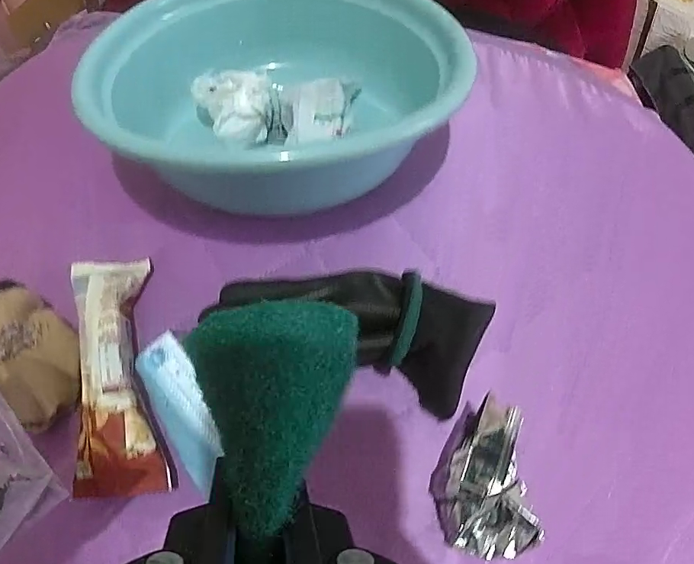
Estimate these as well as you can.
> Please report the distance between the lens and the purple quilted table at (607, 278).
29.8 centimetres
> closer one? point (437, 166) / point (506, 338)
point (506, 338)
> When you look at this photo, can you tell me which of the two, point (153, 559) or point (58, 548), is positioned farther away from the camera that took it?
point (58, 548)
